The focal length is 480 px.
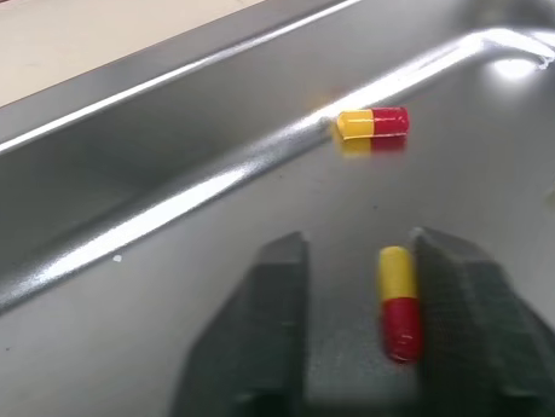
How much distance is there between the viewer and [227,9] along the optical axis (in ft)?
0.491

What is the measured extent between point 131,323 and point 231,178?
0.040 m

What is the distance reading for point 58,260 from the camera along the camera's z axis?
0.350 ft

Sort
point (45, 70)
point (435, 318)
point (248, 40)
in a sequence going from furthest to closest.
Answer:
1. point (45, 70)
2. point (248, 40)
3. point (435, 318)

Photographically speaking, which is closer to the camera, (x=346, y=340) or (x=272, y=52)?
(x=346, y=340)

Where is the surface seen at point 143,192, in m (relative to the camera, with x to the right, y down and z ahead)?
(-0.031, -0.004, 0.113)

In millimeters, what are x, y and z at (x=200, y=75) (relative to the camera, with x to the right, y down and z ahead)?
(-17, -30, 109)

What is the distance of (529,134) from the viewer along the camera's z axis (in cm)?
12.2

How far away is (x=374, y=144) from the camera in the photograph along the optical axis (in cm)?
12.2

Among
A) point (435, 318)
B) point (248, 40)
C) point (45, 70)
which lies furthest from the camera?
point (45, 70)

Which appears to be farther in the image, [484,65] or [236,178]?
[484,65]

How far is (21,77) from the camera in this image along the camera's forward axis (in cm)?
13.6

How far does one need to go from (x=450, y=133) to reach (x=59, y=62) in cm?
11.1

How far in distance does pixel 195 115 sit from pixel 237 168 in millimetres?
16

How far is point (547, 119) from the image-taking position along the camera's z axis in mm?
125

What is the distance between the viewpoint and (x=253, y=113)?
119mm

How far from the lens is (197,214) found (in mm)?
112

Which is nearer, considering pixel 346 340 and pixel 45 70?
pixel 346 340

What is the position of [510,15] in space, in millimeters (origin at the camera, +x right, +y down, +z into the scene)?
(71, -59, 137)

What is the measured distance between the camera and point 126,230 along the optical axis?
11.0 cm

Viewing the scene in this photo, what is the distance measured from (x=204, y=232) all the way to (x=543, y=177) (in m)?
0.084

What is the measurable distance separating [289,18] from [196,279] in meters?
0.065

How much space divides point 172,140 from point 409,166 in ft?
0.190
